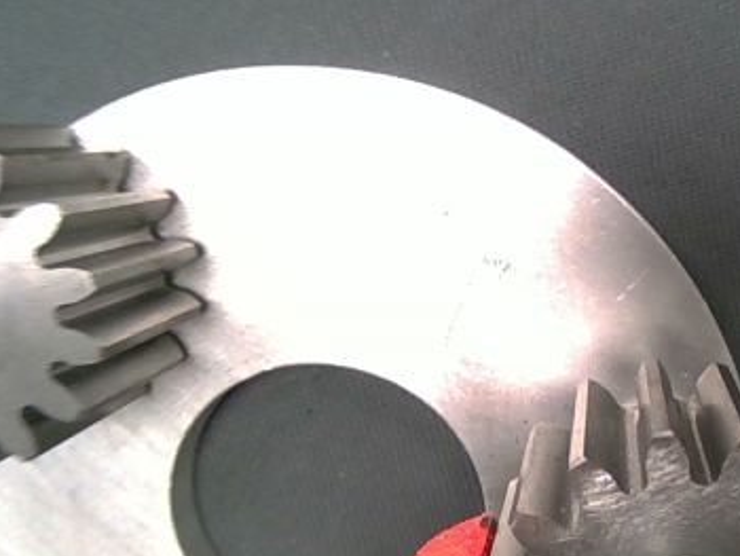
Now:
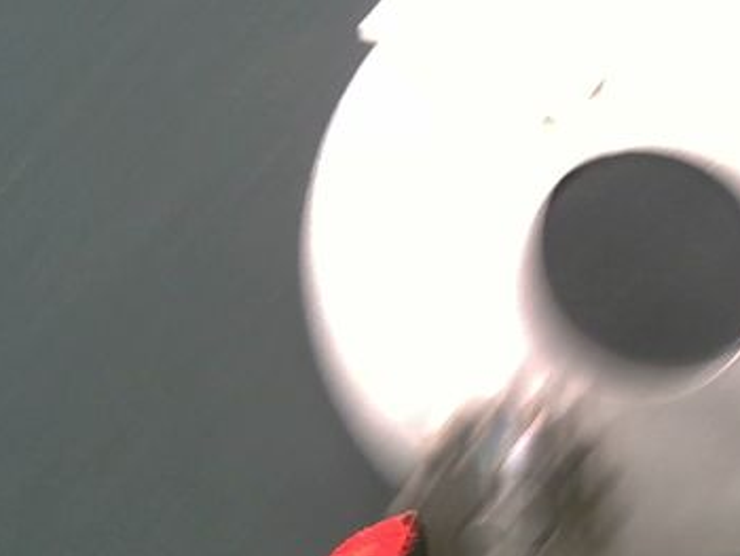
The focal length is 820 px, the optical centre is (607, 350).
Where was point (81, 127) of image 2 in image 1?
out of view
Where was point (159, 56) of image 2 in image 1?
out of view
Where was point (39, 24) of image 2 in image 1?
out of view
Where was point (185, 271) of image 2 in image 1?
out of view
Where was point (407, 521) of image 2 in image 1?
on the gripper
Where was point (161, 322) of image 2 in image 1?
out of view
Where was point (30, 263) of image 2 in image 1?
out of view
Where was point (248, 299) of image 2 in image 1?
out of view
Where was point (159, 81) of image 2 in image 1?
out of view
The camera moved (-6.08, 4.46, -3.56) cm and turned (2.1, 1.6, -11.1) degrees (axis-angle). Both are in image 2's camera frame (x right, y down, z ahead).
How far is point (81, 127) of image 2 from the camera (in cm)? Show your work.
In image 1: out of view, so can't triangulate
Depth by eye ≈ 16.7 cm
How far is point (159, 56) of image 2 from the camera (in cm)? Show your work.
In image 1: out of view, so can't triangulate
Depth by eye ≈ 16.4 cm
